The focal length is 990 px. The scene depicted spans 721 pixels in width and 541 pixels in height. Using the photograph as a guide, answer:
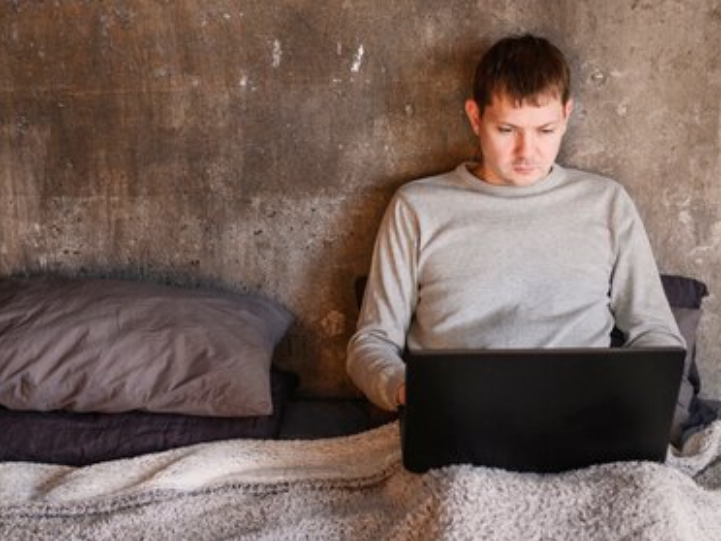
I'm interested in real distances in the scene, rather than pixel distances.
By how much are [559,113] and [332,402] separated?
825 millimetres

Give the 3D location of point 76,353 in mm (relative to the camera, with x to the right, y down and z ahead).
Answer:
(-584, 171, 1995)

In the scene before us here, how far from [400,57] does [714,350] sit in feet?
3.35

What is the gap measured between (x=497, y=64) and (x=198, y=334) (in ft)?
2.72

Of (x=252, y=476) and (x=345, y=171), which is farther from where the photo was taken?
(x=345, y=171)

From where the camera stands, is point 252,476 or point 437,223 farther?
point 437,223

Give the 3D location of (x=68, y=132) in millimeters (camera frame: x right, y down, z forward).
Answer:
(-674, -318, 2258)

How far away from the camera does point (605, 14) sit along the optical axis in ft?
7.28

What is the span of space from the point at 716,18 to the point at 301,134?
3.07 ft

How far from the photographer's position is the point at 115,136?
2.26 metres

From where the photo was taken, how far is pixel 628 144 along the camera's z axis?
7.49 feet

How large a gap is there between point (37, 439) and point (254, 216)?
72cm

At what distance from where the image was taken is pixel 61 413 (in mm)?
1996

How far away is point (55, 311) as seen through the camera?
206 cm

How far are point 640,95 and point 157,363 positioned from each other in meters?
1.21

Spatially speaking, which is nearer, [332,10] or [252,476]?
[252,476]

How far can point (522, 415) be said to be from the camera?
150 centimetres

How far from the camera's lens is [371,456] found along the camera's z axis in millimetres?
1869

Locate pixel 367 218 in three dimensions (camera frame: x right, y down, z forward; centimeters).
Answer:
(1, -12, 232)

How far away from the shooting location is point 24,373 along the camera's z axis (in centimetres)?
196

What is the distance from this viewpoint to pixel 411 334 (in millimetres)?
2167
